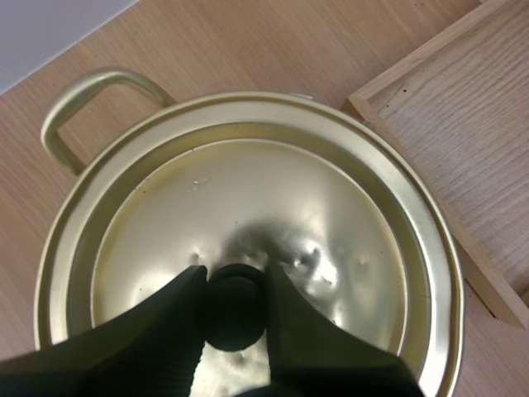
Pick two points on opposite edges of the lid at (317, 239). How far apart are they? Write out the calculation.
Actual span ≈ 16.2 cm
Opposite edges: (62, 207), (456, 257)
Span in pixels = √((456 - 62)² + (257 - 207)²) = 397 px
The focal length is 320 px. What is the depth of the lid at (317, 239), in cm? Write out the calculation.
Depth = focal length · actual span / span in pixels = 320 · 16.2 / 397 = 13.1 cm
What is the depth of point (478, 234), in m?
0.192
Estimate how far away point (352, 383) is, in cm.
4.9
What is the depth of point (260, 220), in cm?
13.9
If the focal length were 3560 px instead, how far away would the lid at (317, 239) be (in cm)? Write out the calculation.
Depth = focal length · actual span / span in pixels = 3560 · 16.2 / 397 = 145.3 cm
